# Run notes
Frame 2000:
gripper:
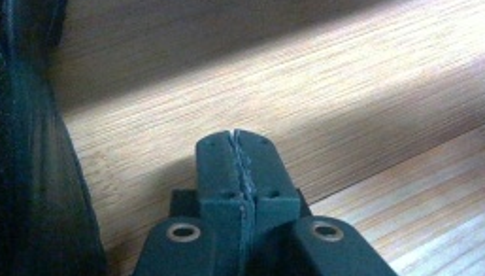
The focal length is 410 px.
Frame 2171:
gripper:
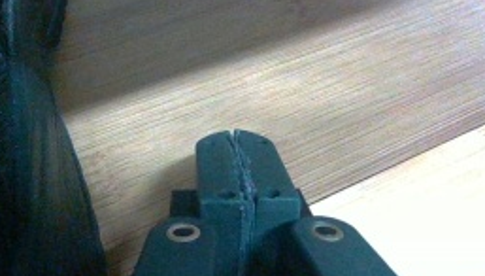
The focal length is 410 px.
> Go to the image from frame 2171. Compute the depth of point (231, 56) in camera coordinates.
145 millimetres.
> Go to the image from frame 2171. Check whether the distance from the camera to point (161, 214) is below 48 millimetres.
No.
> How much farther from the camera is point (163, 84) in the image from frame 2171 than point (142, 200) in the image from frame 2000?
25 millimetres.
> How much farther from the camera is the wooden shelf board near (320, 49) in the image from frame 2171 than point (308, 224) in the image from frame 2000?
75 millimetres.
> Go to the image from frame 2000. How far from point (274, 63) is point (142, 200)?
67 millimetres.
